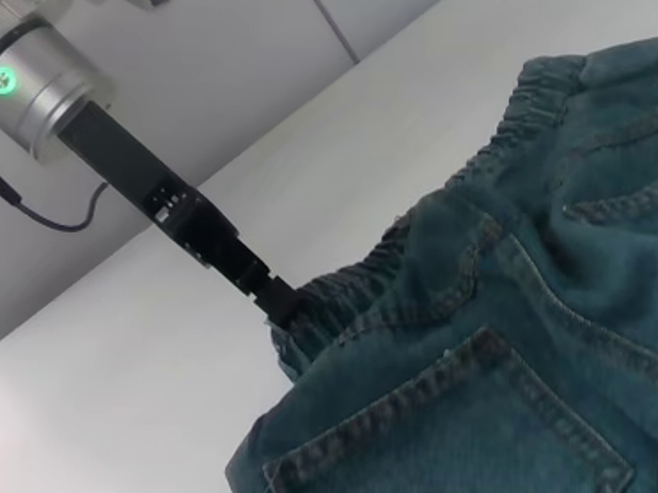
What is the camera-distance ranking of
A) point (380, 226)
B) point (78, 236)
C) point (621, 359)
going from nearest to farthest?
point (621, 359)
point (380, 226)
point (78, 236)

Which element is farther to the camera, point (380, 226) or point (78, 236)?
point (78, 236)

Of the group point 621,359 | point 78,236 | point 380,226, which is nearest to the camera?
point 621,359

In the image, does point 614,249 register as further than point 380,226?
No

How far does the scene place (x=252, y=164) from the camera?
0.845 m

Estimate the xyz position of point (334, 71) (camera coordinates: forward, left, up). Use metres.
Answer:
(0.899, -0.005, 0.148)

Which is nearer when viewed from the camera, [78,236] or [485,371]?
[485,371]

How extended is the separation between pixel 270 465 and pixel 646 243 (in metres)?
0.191

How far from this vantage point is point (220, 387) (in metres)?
0.592

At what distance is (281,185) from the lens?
0.772 m

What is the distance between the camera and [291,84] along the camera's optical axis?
0.891 metres

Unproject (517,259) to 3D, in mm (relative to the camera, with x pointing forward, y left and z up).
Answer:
(503, -88, -6)

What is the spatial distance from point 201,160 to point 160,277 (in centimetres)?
15.7

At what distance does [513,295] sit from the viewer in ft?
1.599

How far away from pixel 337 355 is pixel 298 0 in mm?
427

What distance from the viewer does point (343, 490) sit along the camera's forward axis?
454 millimetres

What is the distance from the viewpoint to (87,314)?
31.28 inches

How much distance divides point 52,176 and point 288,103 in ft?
0.661

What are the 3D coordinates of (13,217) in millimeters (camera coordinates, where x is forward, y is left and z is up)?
(855, 251, 23)

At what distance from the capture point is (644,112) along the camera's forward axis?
1.789 feet

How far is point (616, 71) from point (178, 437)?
30.9cm

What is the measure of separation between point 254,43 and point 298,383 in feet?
1.363

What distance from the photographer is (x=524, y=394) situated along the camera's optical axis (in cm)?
43.6
